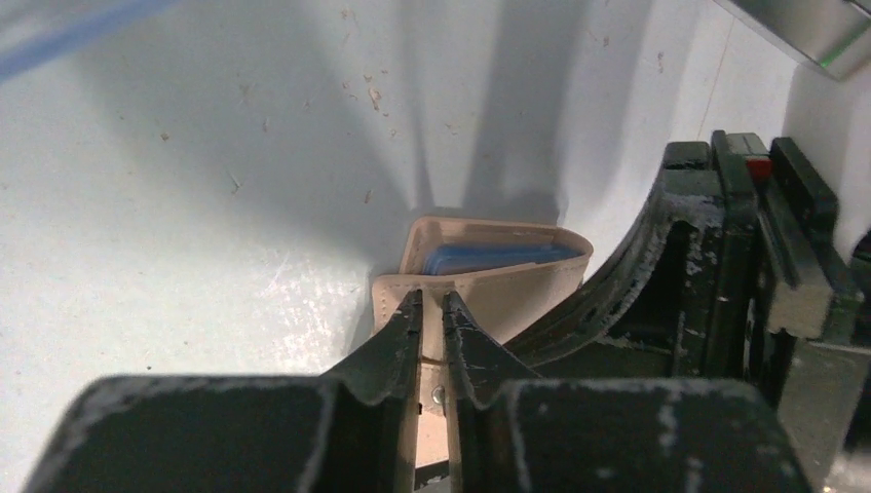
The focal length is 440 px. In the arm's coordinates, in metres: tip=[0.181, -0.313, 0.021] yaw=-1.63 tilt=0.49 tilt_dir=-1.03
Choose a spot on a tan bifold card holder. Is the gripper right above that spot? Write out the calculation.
Tan bifold card holder: pixel (513, 293)
Going straight down, the gripper lands at: (430, 297)
Error right in the image: about 0.031 m
Error up in the image: about -0.007 m
Image right, in the arm's axes = (cos(yaw), sin(yaw)) = (cos(-1.63), sin(-1.63)) = (-0.059, -0.998)
Image up, in the arm's axes = (-sin(yaw), cos(yaw)) = (0.998, -0.059)
Move = error right * image right + error up * image up = 0.031 * (-0.059, -0.998) + (-0.007) * (0.998, -0.059) = (-0.009, -0.031) m
Target = tip + move = (0.181, -0.313) + (-0.009, -0.031) = (0.172, -0.344) m
Length of the move = sqrt((-0.009)^2 + (-0.031)^2) = 0.032 m
Lined up (within 0.02 m)? 0.032 >= 0.02, so no
